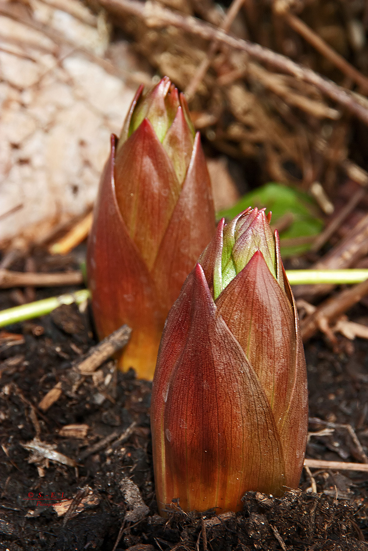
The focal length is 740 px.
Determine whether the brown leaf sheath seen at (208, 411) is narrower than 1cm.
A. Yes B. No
B
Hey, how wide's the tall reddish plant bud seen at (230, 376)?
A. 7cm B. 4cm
B
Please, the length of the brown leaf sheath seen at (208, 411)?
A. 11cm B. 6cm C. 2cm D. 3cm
B
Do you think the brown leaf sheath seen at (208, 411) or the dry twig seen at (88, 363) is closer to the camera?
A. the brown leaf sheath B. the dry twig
A
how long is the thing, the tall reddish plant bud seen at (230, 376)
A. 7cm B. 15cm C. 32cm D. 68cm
A
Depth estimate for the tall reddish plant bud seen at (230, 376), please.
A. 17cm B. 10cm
A
